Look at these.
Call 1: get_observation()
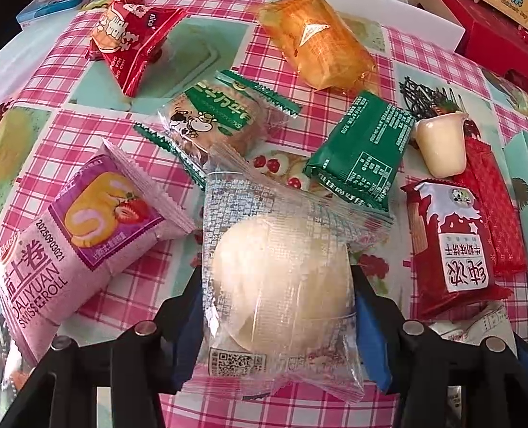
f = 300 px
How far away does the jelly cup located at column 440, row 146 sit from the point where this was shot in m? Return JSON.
{"result_m": 0.159}
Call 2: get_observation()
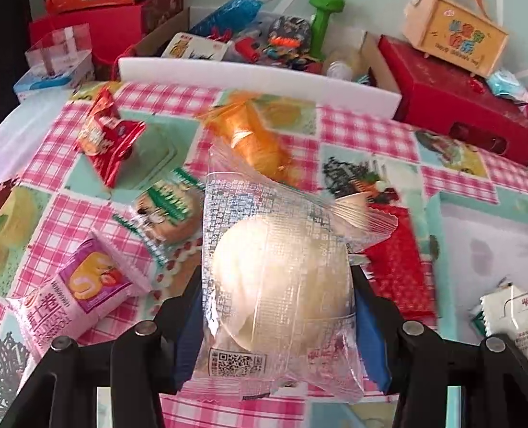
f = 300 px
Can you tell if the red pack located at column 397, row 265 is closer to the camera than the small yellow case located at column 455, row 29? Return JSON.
{"result": true}
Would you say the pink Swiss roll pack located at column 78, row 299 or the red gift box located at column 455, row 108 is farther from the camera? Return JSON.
{"result": "red gift box"}
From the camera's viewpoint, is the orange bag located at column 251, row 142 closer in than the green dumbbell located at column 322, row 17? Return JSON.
{"result": true}
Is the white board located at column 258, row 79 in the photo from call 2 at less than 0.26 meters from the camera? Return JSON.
{"result": false}
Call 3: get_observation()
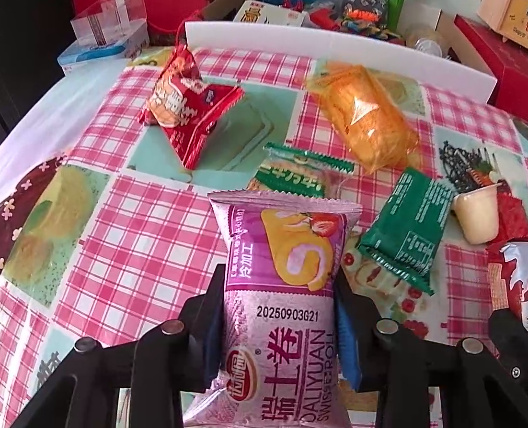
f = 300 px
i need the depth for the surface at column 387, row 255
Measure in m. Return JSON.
{"result_m": 0.158}
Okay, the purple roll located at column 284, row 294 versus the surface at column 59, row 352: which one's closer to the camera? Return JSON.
{"result": "purple roll located at column 284, row 294"}
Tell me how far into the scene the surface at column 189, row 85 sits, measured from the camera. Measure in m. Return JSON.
{"result_m": 0.180}
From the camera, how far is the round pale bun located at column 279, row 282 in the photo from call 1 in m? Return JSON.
{"result_m": 0.091}
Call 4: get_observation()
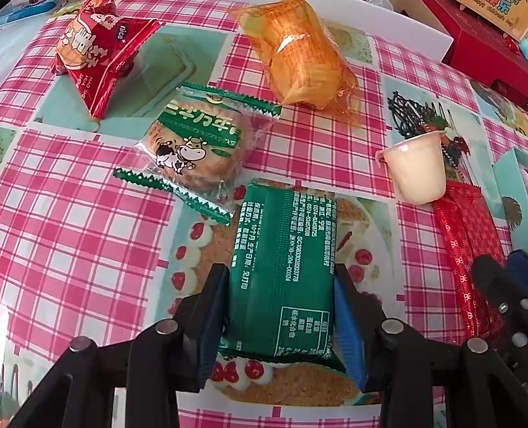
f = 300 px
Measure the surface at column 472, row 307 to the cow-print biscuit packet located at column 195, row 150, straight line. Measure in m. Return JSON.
{"result_m": 0.172}
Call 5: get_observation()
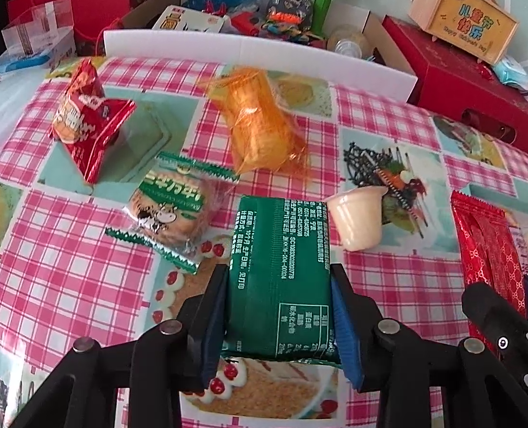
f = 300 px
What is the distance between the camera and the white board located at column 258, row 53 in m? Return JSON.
{"result_m": 0.300}
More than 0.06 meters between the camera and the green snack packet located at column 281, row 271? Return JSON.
{"result": true}
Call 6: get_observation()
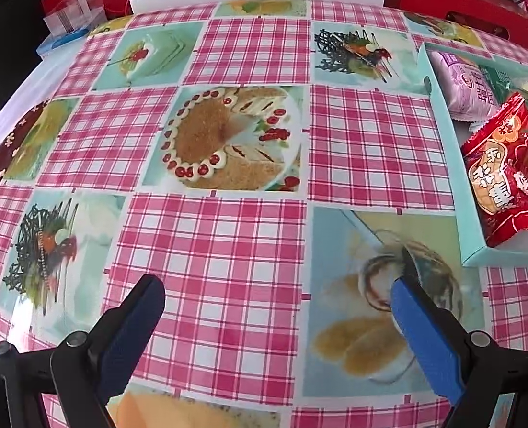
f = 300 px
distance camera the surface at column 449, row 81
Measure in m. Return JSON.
{"result_m": 0.204}
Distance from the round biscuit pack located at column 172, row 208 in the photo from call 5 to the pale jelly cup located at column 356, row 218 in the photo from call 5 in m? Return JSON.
{"result_m": 0.117}
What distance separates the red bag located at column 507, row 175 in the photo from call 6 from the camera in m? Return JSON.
{"result_m": 0.118}
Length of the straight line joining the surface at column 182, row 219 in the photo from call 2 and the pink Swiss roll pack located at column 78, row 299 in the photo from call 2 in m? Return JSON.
{"result_m": 0.099}
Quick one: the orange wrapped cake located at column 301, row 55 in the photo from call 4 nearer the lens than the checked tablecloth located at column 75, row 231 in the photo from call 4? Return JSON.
{"result": false}
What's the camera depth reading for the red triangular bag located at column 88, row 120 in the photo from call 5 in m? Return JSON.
{"result_m": 0.173}
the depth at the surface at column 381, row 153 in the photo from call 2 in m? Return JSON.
{"result_m": 0.311}
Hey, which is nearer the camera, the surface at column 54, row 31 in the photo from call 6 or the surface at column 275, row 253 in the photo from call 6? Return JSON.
{"result": "surface at column 275, row 253 in the photo from call 6"}
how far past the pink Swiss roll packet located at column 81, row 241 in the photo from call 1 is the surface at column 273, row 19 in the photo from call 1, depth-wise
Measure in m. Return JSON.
{"result_m": 0.077}
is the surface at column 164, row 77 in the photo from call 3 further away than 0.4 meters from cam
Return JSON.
{"result": false}
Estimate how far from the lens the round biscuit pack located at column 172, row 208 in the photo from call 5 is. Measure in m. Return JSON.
{"result_m": 0.176}
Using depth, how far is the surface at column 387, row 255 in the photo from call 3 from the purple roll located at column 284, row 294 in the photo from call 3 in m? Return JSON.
{"result_m": 0.091}
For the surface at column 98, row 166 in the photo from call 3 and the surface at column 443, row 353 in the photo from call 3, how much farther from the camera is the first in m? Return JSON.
{"result_m": 0.146}
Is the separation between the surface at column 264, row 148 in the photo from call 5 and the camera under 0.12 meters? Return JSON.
{"result": false}
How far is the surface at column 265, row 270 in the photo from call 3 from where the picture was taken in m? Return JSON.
{"result_m": 0.097}
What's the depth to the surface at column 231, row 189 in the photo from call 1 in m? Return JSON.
{"result_m": 0.108}
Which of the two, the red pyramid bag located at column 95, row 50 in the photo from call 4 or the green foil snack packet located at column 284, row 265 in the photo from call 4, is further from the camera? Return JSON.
{"result": "red pyramid bag"}
